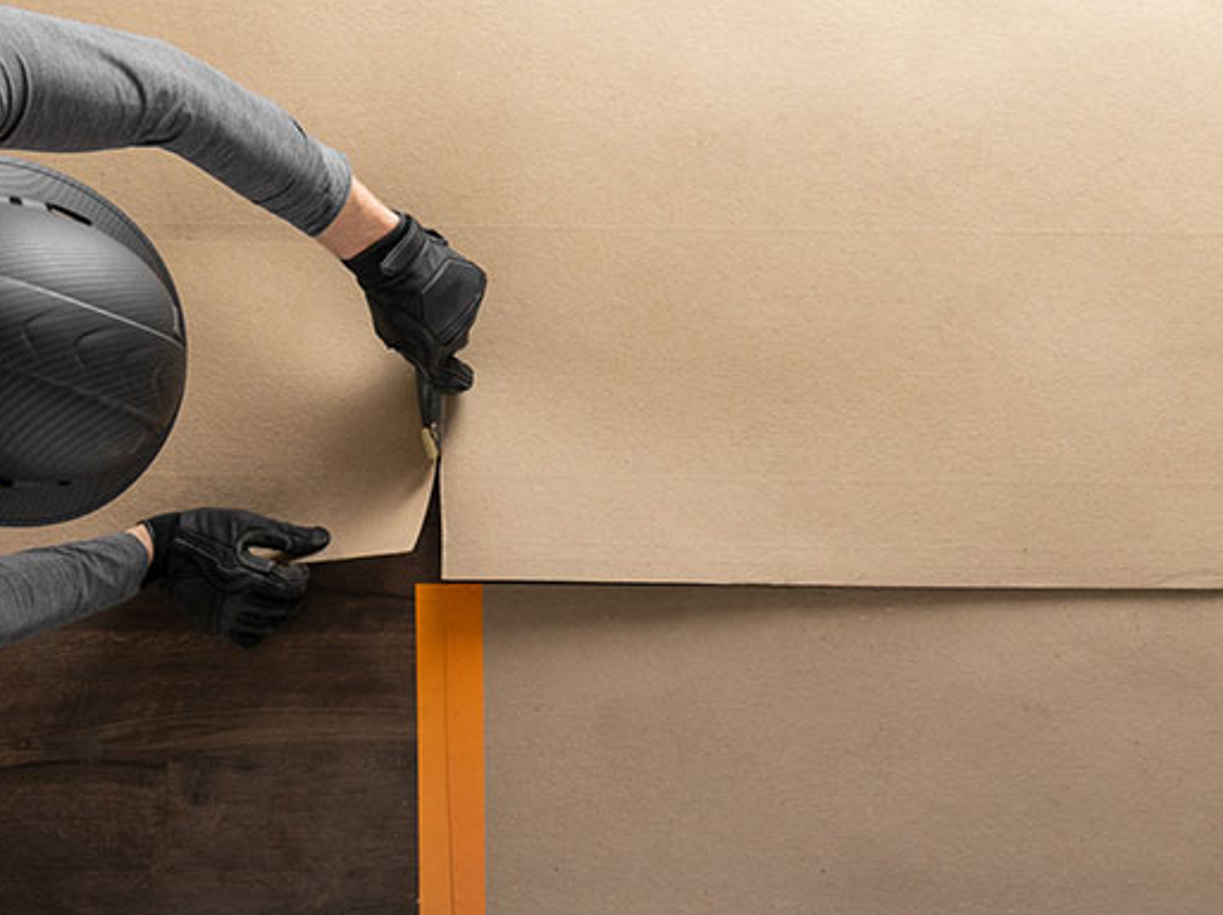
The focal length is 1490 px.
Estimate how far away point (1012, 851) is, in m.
1.44
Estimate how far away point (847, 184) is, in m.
1.42
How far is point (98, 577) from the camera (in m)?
1.33
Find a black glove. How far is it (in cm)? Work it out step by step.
Pixel: (232, 570)
Edges: (156, 551), (306, 587)
Span in the image = sqrt((306 - 156)^2 + (587 - 551)^2) = 154 px
Physical span ≈ 14.5 cm
Distance from the camera = focal length * physical span / span in the image = 1490 * 14.5 / 154 = 140.3 cm
